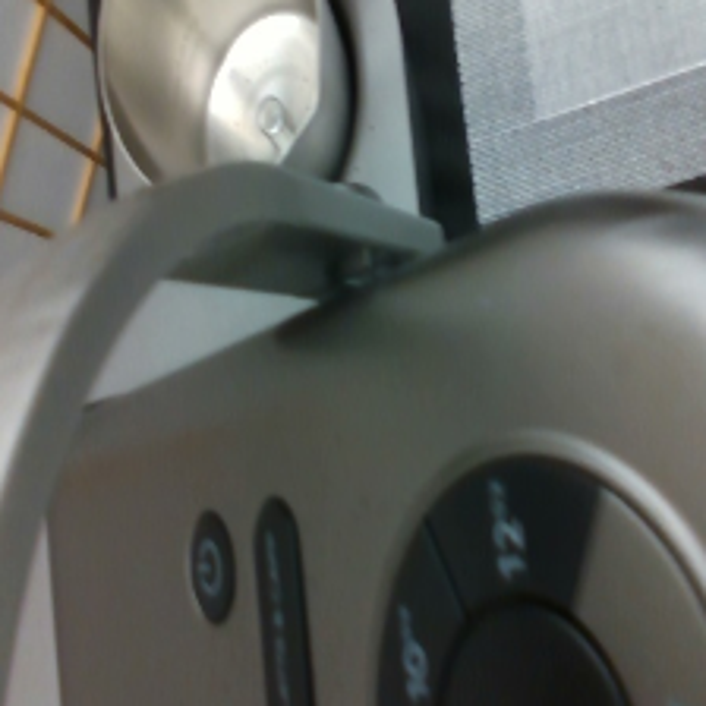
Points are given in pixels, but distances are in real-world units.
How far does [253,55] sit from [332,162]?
75 mm

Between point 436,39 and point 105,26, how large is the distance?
0.730 ft

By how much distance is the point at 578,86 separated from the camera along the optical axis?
0.462m

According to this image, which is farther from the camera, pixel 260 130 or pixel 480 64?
pixel 480 64

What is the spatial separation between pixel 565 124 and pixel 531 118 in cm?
2.0

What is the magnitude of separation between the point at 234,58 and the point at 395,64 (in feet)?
0.302

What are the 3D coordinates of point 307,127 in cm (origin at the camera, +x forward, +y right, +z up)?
(30.5, -2.3, 5.9)

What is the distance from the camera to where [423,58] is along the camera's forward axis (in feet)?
1.572

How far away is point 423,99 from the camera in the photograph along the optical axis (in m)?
0.477

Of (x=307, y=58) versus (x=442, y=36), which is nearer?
(x=307, y=58)

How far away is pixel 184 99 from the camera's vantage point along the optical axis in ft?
1.221

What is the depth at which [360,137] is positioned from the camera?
1.129 feet

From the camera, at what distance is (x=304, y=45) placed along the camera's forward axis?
38.2 centimetres

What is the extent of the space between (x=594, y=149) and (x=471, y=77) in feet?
0.258

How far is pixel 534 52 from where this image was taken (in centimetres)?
46.8

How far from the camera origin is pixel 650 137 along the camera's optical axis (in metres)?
0.452

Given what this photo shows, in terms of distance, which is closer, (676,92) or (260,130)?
(260,130)

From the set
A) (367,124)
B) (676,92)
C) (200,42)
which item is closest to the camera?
(367,124)

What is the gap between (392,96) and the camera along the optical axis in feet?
1.125

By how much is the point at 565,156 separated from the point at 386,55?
0.160 meters

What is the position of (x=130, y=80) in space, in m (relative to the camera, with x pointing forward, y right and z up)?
(0.335, -0.100, 0.078)

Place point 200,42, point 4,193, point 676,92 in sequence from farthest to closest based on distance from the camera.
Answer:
point 4,193 → point 676,92 → point 200,42

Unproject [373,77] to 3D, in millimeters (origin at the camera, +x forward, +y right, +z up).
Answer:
(345, 4, 82)
